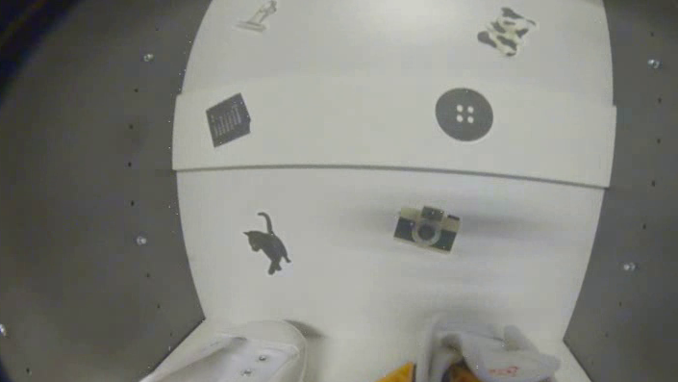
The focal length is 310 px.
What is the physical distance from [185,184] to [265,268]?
10.5 cm

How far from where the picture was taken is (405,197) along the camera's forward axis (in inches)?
7.50

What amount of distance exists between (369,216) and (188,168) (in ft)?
0.512

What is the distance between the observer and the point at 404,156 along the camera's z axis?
18.7 centimetres

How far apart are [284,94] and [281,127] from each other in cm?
2.6

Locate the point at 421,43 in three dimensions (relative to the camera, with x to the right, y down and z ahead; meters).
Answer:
(0.044, -0.112, 0.175)

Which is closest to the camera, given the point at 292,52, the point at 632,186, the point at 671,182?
the point at 671,182

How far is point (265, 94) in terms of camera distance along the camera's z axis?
205mm

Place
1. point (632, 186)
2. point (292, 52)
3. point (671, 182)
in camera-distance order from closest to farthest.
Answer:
point (671, 182) < point (632, 186) < point (292, 52)

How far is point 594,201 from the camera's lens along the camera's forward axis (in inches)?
6.28

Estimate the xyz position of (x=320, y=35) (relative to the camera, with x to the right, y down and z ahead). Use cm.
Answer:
(-2.2, -12.5, 19.1)

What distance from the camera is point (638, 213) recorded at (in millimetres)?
120

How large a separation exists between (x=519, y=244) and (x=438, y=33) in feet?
0.567

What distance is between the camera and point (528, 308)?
0.586 ft

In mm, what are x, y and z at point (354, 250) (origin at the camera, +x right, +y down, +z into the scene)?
(10, 45, 204)

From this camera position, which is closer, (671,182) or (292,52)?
(671,182)

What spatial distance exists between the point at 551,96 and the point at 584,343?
0.677 ft

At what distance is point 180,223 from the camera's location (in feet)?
0.787

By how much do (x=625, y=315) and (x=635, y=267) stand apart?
0.036 metres

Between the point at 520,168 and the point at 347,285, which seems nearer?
the point at 520,168

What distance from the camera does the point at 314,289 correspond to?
217mm

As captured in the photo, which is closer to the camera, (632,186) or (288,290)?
(632,186)

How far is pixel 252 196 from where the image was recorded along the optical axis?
218mm
